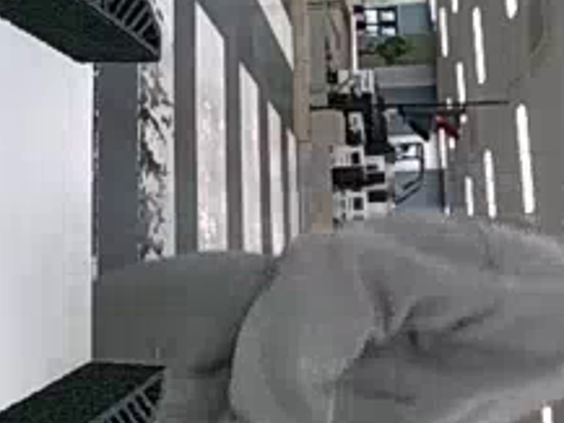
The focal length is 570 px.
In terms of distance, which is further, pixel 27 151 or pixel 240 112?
pixel 240 112

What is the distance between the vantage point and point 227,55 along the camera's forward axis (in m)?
4.000

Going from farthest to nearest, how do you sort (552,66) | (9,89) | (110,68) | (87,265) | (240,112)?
(552,66)
(240,112)
(110,68)
(87,265)
(9,89)

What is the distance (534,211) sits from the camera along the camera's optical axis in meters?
5.958

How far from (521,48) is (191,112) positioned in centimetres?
454.9

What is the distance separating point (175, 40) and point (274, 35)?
2.775m

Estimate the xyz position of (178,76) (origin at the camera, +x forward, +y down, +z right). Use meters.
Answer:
(3.063, -0.705, -0.526)

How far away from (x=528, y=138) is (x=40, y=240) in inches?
249.75

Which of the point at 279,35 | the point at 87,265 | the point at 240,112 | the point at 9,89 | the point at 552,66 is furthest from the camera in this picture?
the point at 279,35

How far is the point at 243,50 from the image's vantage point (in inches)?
175.13

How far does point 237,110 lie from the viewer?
4.179 meters

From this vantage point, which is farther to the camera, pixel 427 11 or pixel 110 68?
pixel 427 11

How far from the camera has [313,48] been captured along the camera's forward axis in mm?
7883

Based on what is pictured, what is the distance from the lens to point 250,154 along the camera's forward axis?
4.513 m

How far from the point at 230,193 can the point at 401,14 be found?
8272 mm

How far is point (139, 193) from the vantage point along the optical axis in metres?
2.548

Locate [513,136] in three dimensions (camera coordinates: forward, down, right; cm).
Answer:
(687.3, -96.9, 295.9)

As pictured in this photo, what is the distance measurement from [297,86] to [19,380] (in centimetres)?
646.3

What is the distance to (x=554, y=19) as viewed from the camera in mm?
4901

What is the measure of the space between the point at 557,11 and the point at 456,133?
1.966 meters

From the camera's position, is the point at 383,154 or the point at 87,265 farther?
the point at 383,154

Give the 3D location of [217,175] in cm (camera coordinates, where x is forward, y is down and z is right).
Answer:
(363.7, -22.7, -38.8)

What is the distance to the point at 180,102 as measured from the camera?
3098 mm
